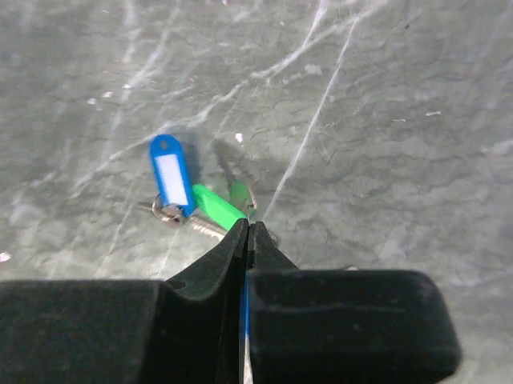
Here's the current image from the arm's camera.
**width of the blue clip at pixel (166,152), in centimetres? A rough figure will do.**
2 centimetres

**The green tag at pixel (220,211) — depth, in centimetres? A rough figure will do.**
17 centimetres

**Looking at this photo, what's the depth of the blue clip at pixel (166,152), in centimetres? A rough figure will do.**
17 centimetres

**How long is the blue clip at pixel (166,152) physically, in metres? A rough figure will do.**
0.04 metres

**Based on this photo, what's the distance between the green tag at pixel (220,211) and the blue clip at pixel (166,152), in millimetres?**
44 millimetres

